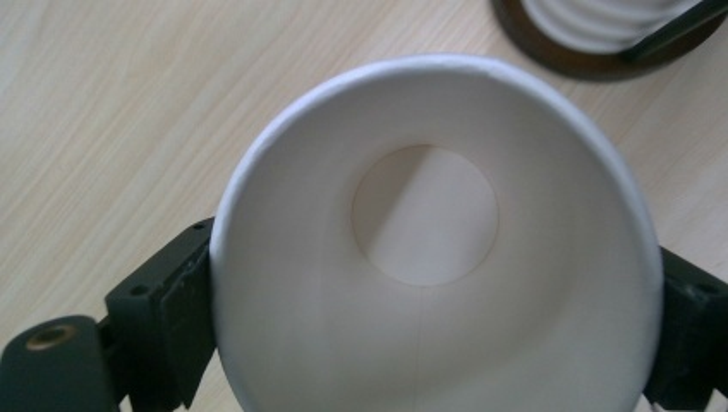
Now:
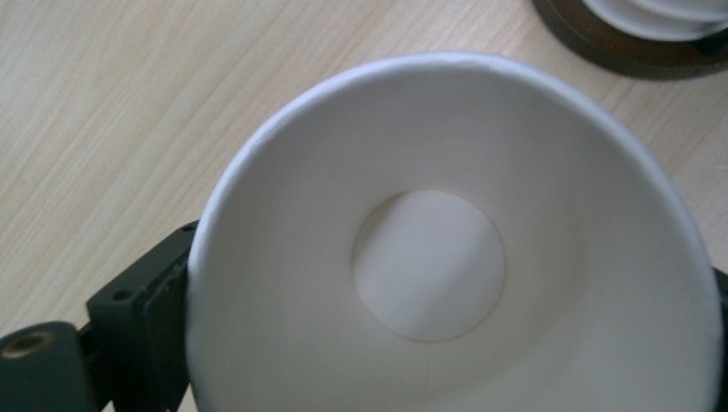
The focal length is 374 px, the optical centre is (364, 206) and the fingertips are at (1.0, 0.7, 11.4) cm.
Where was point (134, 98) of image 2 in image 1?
[161, 94]
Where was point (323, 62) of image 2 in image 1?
[326, 65]
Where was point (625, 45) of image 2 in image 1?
[566, 55]
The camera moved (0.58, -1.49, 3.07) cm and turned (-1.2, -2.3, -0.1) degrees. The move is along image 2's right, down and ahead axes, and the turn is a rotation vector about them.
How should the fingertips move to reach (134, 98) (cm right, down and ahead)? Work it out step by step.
Same point in image 1: (161, 94)
Lens distortion: small
Corrected for the turn = (161, 94) rotated by (1.2, 2.3, 0.1) degrees = (179, 87)
Parallax in x = 179 − 134 = 45 px
Pixels from centre = 179 − 364 = -185 px
Depth = (focal length × move right − pixels from centre × move ahead) / parallax = (374 × 0.58 − (-185) × 3.07) / 45 = (216.92 − (-567.95)) / 45 = 784.87 / 45 = 17.4 cm
Right of the camera = (x − centre x) × depth / focal length = (134 − 364) × 17.4 / 374 = -10.7 cm
Down from the camera = (y − centre y) × depth / focal length = (98 − 206) × 17.4 / 374 = -5.0 cm
From the fingertips = (right, down, depth) − fingertips = (-10.7, -5.0, 17.4) − (1.0, 0.7, 11.4) = (-11.7, -5.7, 6.0) cm
Between the fingers? no
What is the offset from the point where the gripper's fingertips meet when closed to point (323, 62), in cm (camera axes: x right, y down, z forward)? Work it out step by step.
Same point in image 1: (326, 65)
Lens distortion: small
Corrected for the turn = (326, 65) rotated by (1.2, 2.3, 0.1) degrees = (341, 56)
Parallax in x = 341 − 323 = 18 px
Pixels from centre = 341 − 364 = -23 px
Depth = (focal length × move right − pixels from centre × move ahead) / parallax = (374 × 0.58 − (-23) × 3.07) / 18 = (216.92 − (-70.61)) / 18 = 287.53 / 18 = 16.0 cm
Right of the camera = (x − centre x) × depth / focal length = (323 − 364) × 16.0 / 374 = -1.8 cm
Down from the camera = (y − centre y) × depth / focal length = (62 − 206) × 16.0 / 374 = -6.2 cm
From the fingertips = (right, down, depth) − fingertips = (-1.8, -6.2, 16.0) − (1.0, 0.7, 11.4) = (-2.8, -6.9, 4.6) cm
Between the fingers? no
